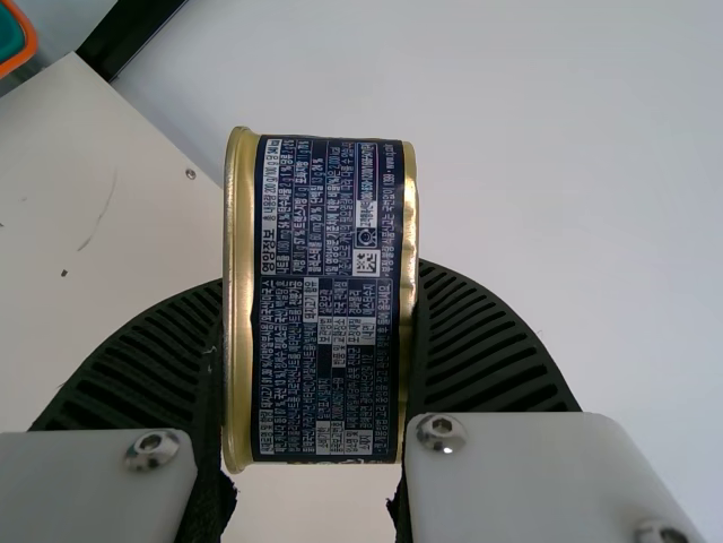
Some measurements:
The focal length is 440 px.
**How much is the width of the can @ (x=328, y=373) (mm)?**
Around 46 mm.

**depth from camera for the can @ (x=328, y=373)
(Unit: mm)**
Around 107 mm.

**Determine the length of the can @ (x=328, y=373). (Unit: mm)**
Around 80 mm.

